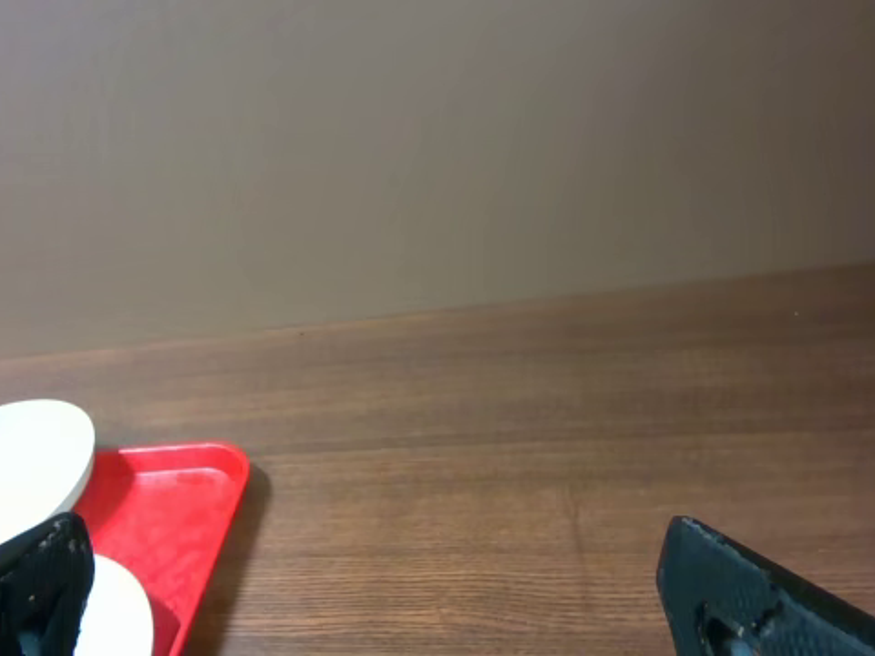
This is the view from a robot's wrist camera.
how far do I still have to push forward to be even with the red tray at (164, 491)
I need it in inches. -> 10 inches more.
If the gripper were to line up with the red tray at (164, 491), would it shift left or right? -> Left, no doubt.
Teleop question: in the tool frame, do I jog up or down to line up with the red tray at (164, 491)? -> The gripper should go down.
